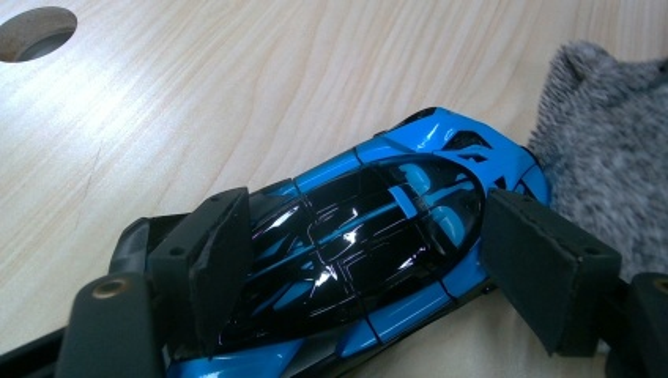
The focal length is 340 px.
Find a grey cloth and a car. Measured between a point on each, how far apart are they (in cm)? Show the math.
Grey cloth: at (599, 137), depth ≈ 12.0 cm
Car: at (364, 268), depth ≈ 10.2 cm
Gap across the image ≈ 9.4 cm
Depth gap = 12.0 - 10.2 = 1.8 cm
Distance = √(gap across the image² + depth gap²) = √(9.4² + 1.8²) = 9.6 cm
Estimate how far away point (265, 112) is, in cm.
16.9
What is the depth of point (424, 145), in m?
0.12
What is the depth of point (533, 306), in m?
0.07
